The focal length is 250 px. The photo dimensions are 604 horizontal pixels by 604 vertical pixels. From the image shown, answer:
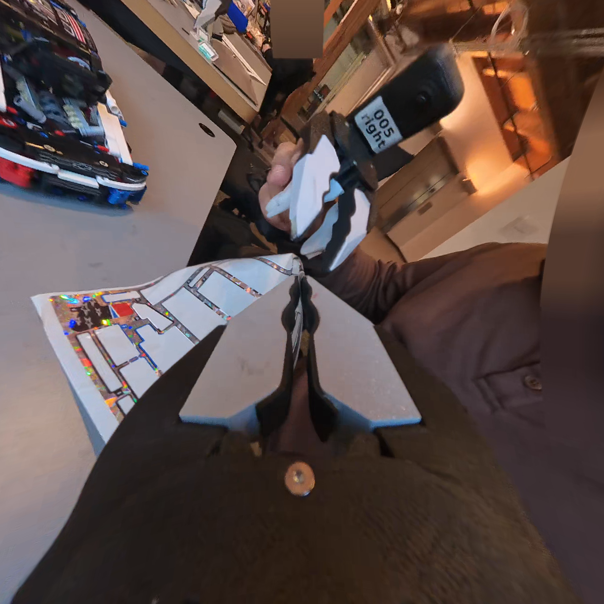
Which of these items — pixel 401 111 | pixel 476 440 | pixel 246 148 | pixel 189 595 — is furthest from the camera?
pixel 246 148

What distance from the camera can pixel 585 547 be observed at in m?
0.136

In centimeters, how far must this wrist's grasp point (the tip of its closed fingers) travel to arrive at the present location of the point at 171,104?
52.3

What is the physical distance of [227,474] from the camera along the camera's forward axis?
0.165 feet

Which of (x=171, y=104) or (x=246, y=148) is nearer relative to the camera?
(x=171, y=104)

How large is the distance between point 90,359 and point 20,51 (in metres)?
0.221

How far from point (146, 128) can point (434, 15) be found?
23.637 ft

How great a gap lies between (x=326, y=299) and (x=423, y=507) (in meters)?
0.076

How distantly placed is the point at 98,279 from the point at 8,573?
15.8 cm

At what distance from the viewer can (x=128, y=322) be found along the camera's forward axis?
186 millimetres

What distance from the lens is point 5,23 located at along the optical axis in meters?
0.195

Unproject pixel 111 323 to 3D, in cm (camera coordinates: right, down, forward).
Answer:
(-13.4, 1.5, 17.9)

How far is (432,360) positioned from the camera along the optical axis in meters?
0.246

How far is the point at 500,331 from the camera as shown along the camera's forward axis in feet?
0.782

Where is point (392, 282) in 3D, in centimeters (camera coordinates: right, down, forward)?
(15.2, -3.3, 42.8)

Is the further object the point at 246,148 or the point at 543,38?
the point at 543,38

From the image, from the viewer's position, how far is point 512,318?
242 mm

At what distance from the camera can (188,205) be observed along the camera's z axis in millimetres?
326

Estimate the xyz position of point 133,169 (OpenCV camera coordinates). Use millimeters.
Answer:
(-152, -120, 230)

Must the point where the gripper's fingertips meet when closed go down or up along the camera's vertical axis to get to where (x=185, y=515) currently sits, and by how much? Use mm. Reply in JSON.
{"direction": "down", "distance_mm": 53}

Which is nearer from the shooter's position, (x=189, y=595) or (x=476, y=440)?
(x=189, y=595)

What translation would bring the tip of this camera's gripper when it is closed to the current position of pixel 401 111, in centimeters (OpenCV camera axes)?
(8.2, -14.1, 5.5)

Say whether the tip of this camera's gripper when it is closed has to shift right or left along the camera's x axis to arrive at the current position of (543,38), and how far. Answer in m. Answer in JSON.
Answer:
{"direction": "right", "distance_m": 2.666}

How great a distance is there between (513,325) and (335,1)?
6.387 metres

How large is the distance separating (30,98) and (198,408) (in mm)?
291

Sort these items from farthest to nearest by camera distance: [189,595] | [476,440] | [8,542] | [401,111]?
1. [401,111]
2. [8,542]
3. [476,440]
4. [189,595]

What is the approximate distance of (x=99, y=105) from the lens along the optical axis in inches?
9.31
